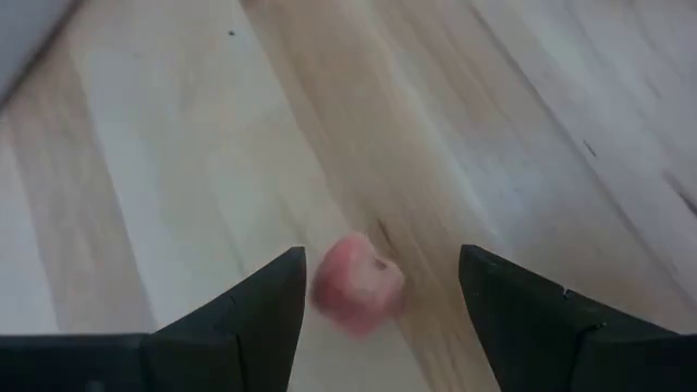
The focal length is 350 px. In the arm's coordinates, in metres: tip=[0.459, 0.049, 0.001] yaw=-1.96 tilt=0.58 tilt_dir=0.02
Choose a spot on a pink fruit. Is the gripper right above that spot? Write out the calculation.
Pink fruit: pixel (356, 285)
Going straight down, the gripper lands at: (384, 257)
Gap right in the image ≈ -0.007 m
Gap up in the image ≈ -0.008 m
Image right, in the arm's axes = (cos(yaw), sin(yaw)) = (cos(-1.96), sin(-1.96)) = (-0.379, -0.925)
Image up, in the arm's axes = (-sin(yaw), cos(yaw)) = (0.925, -0.379)
Move = gap right × image right + gap up × image up = -0.007 × (-0.379, -0.925) + (-0.008) × (0.925, -0.379) = (-0.005, 0.010) m
Target = tip + move = (0.459, 0.049) + (-0.005, 0.010) = (0.454, 0.059) m
Length of the move = √((-0.005)² + 0.010²) = 0.011 m
Lined up (within 0.02 m)? 0.011 < 0.02, so yes
